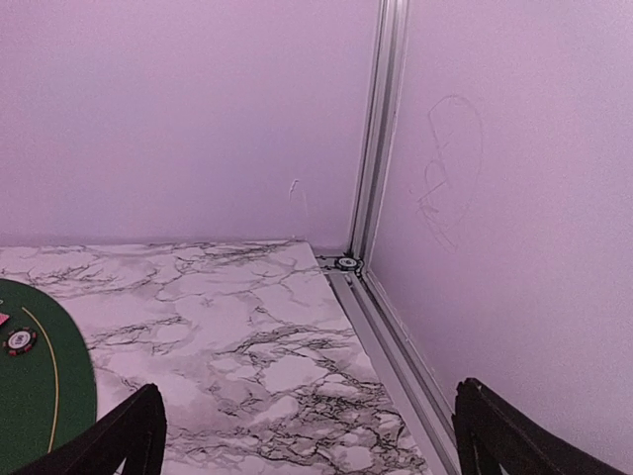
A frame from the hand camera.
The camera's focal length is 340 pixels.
The estimated depth of pixel (x=377, y=371) from the camera is 30 centimeters.
Measured from the camera, pixel (x=369, y=427) is 23 centimeters away.
From the viewpoint of this photo, pixel (x=135, y=206) is 45 centimeters away.
Comparing pixel (x=143, y=63) and pixel (x=78, y=206), the more distant object is pixel (x=78, y=206).
The camera is separated from pixel (x=546, y=73) by 19 centimeters.
